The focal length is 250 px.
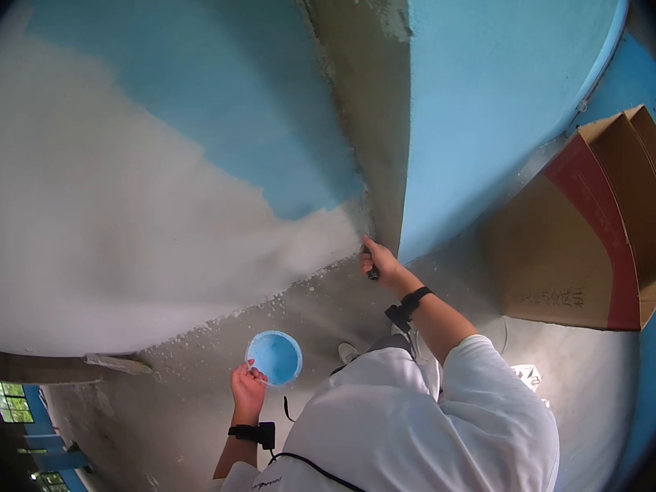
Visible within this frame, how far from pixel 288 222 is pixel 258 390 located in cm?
50.2

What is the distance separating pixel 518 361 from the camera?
110.1 centimetres

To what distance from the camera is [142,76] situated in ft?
0.74

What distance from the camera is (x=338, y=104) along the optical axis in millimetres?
414

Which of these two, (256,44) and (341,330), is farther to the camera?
(341,330)

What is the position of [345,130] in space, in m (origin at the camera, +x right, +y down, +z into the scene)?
(0.037, -0.242, 0.492)

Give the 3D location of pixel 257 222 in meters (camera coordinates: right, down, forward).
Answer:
(-0.196, -0.066, 0.683)

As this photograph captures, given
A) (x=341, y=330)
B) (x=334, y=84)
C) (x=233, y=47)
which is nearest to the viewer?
(x=233, y=47)

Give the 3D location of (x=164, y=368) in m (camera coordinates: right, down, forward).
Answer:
(-1.403, 1.084, 1.671)

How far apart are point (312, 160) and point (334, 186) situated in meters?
0.15

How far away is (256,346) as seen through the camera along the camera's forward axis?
72.7 centimetres

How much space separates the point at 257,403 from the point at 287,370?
20.8 centimetres

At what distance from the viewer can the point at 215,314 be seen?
155.4cm

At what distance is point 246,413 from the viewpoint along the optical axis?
462 millimetres

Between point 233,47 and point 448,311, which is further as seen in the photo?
point 448,311

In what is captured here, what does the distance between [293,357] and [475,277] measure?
1087 mm

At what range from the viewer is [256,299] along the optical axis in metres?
1.57

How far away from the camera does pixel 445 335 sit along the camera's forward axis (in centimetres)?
39.7

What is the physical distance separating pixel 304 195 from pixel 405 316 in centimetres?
39.4

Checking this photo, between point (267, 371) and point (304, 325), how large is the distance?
30.44 inches

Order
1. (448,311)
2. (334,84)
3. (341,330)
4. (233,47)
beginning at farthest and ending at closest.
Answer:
(341,330) → (448,311) → (334,84) → (233,47)

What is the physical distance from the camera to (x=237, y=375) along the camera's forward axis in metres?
0.54

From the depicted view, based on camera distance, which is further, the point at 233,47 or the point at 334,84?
the point at 334,84
